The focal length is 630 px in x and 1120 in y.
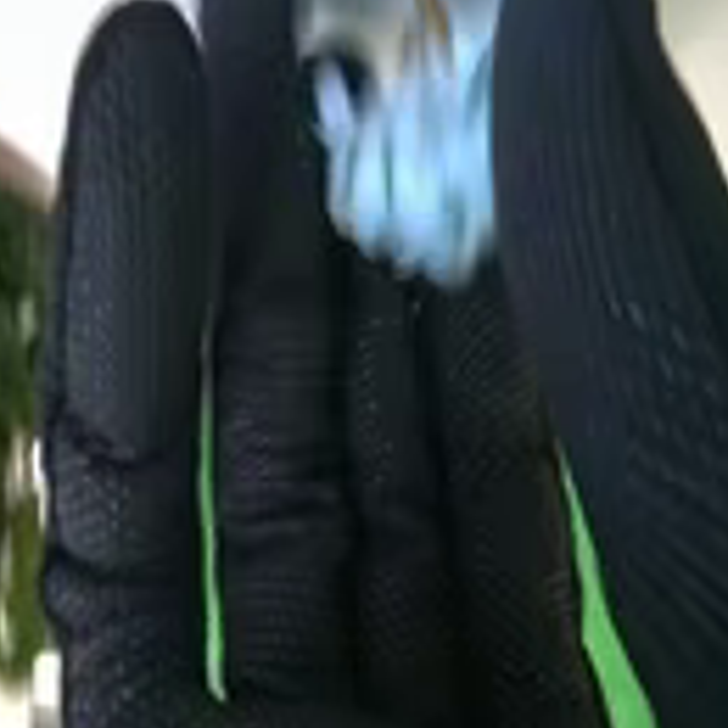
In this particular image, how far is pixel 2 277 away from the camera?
2.685 m

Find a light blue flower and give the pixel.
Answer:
(411, 170)

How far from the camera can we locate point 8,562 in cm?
273.2

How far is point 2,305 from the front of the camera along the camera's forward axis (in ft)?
8.780

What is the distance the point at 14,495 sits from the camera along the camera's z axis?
8.990 feet

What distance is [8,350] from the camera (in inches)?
105.60
